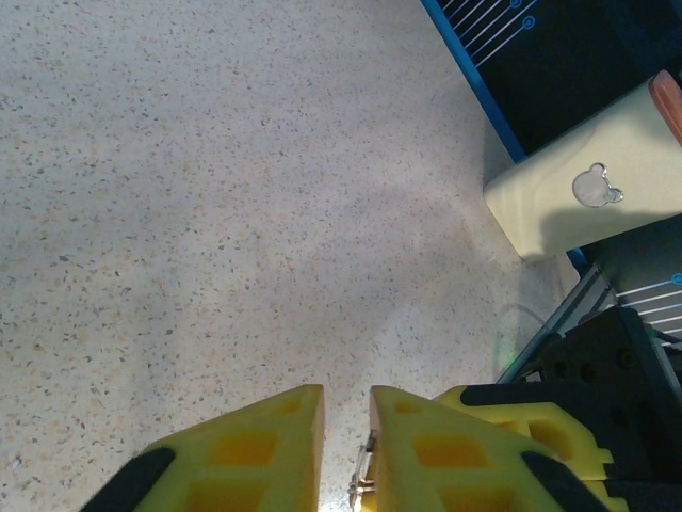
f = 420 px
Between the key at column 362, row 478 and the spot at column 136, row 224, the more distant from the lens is the spot at column 136, row 224.
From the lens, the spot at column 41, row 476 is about 20.4 cm away.
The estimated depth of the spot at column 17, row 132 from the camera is 25.2 cm.
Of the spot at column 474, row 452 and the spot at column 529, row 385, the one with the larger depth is the spot at column 529, row 385.
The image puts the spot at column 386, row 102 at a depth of 48.1 cm.
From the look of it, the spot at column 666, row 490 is 10.4 cm from the camera.
